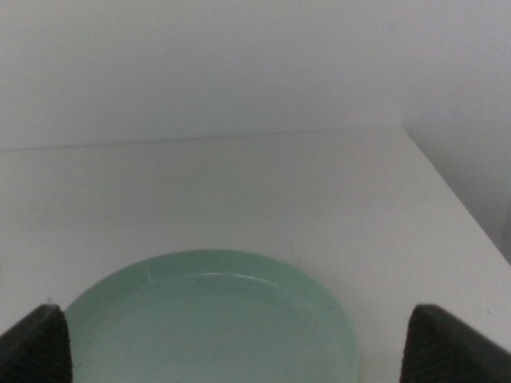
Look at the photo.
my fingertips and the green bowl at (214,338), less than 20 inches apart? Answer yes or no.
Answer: yes
